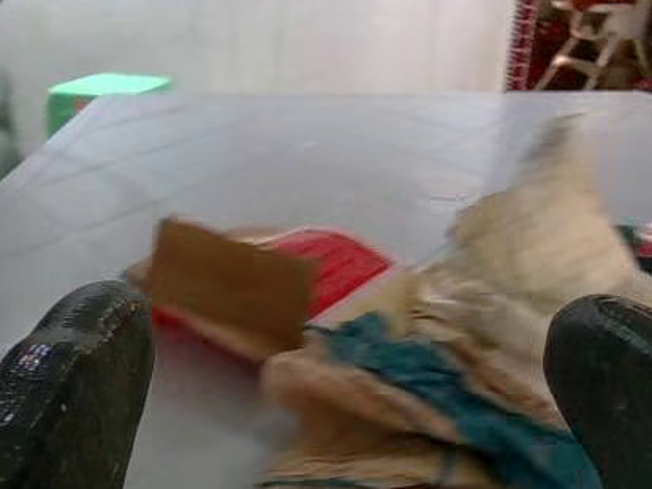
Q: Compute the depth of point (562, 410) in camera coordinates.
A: 3.9 in
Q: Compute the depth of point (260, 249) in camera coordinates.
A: 12.6 in
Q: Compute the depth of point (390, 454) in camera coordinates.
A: 9.1 in
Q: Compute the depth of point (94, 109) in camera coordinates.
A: 32.6 in
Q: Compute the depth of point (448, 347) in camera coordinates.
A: 9.9 in
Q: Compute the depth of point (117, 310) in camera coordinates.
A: 3.5 in
